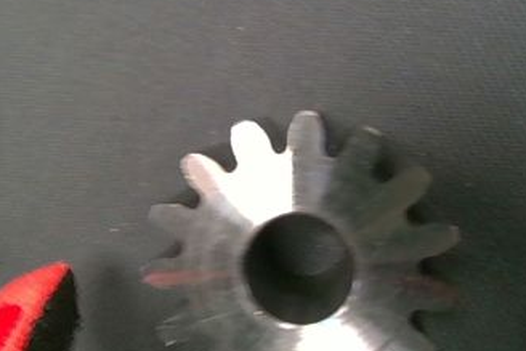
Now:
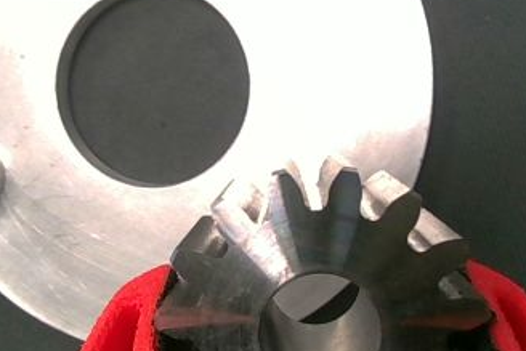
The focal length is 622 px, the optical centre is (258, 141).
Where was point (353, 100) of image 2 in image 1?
out of view
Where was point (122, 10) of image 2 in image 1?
out of view
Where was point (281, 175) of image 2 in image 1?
moved
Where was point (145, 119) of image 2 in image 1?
out of view
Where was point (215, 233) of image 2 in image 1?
on the gripper
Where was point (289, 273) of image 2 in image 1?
on the gripper
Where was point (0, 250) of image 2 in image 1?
out of view
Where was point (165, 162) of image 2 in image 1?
out of view
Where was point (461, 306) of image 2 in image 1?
on the gripper
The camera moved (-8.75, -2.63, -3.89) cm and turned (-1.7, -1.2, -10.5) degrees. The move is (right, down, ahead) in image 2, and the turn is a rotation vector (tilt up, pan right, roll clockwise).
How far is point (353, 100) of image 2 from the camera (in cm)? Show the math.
In image 1: out of view, so can't triangulate
Depth ≈ 14.4 cm
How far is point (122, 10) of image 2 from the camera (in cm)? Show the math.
In image 1: out of view, so can't triangulate
Depth ≈ 15.7 cm
